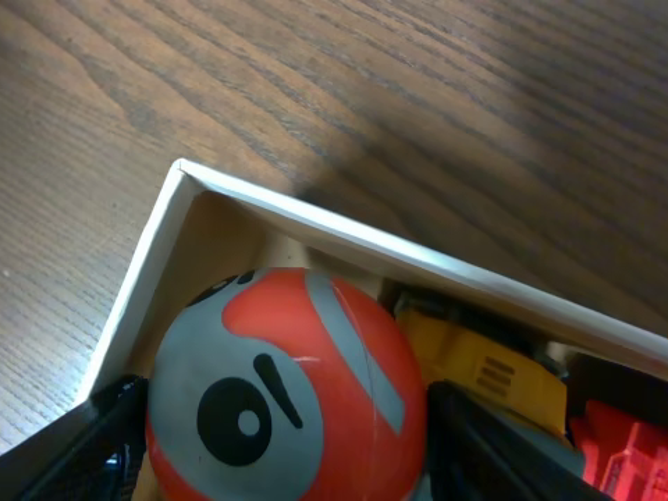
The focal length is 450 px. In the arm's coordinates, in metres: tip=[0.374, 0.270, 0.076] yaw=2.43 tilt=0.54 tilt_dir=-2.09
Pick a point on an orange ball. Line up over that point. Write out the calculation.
Orange ball: at (285, 415)
Spot straight below the gripper: (282, 414)
Gap right in the picture ≈ 0.002 m
Gap up in the picture ≈ 0.005 m
Picture right, in the arm's axes = (cos(yaw), sin(yaw)) = (cos(2.43), sin(2.43)) = (-0.757, 0.653)
Picture up, in the arm's axes = (-sin(yaw), cos(yaw)) = (-0.653, -0.757)
Move = gap right × picture right + gap up × picture up = 0.002 × (-0.757, 0.653) + 0.005 × (-0.653, -0.757) = (-0.005, -0.002) m
Goal = tip + move = (0.374, 0.270) + (-0.005, -0.002) = (0.369, 0.268) m
Distance to move = √((-0.005)² + (-0.002)²) = 0.005 m
Already lined up (within 0.02 m)? 0.005 < 0.02, so yes
